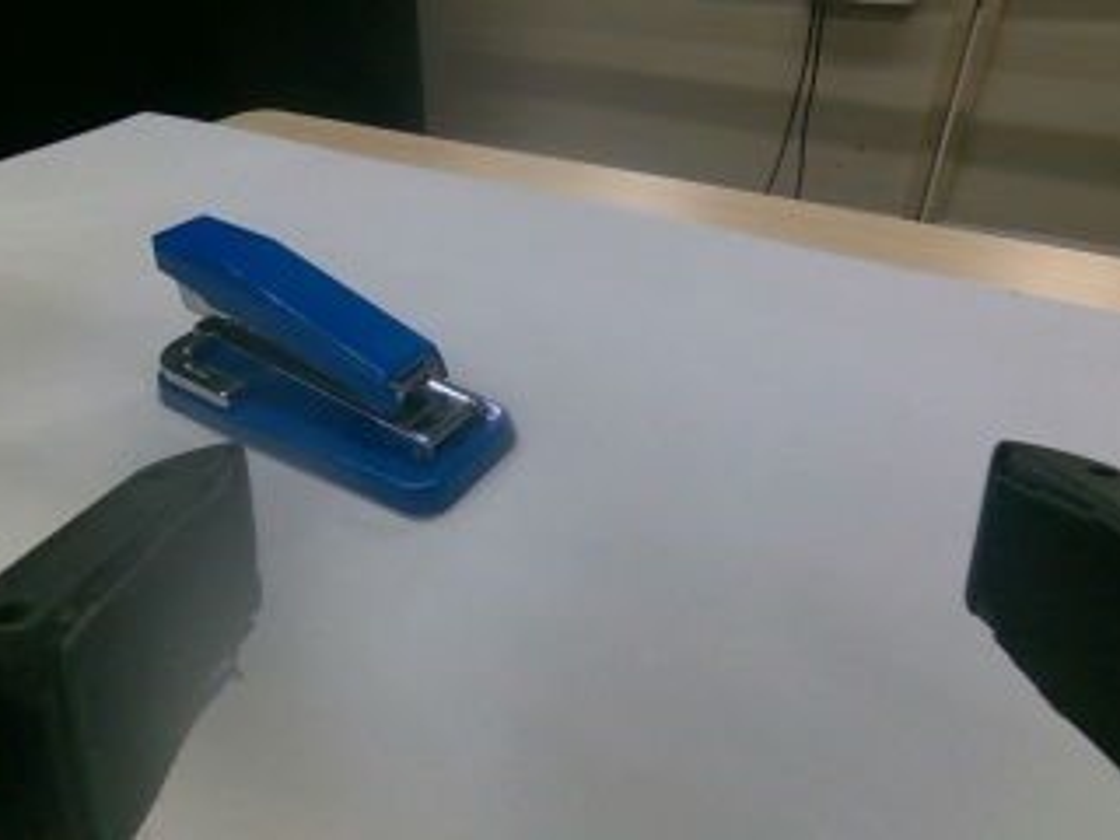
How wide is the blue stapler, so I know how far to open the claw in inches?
about 2.2 inches
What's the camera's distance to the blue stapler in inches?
about 9.6 inches
